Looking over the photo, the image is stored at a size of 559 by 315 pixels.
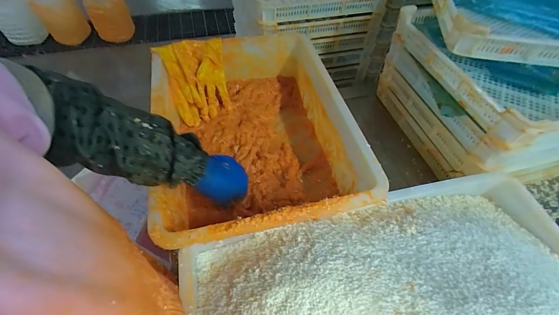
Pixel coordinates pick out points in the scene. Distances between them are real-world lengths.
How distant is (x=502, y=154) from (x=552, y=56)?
32.5 cm

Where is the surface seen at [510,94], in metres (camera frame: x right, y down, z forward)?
(0.503, -0.137, 0.614)

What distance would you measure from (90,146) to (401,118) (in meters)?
0.738

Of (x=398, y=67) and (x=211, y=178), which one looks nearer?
(x=211, y=178)

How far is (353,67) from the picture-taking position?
43.40 inches

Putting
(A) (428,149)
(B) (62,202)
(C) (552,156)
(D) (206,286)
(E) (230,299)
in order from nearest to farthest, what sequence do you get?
1. (B) (62,202)
2. (E) (230,299)
3. (D) (206,286)
4. (C) (552,156)
5. (A) (428,149)

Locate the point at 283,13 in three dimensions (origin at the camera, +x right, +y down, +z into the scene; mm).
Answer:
(13, -439, 860)

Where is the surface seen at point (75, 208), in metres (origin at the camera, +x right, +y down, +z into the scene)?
(-0.178, 0.045, 0.247)

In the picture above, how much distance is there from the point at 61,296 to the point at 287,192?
1.544 feet

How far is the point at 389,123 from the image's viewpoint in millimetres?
822

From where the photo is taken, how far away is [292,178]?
643mm

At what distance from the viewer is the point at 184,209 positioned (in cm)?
53.6

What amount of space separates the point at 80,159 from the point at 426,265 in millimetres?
482

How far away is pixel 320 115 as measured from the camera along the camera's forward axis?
0.709 meters

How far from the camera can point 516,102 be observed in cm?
60.6

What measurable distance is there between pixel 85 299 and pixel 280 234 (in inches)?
11.05

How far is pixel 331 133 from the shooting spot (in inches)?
25.82

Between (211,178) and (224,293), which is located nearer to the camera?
(224,293)

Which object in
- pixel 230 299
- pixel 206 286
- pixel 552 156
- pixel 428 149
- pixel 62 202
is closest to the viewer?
pixel 62 202

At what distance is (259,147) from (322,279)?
15.17 inches

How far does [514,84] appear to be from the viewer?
0.623 m

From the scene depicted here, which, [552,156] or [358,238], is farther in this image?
[552,156]

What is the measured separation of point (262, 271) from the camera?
0.387 m
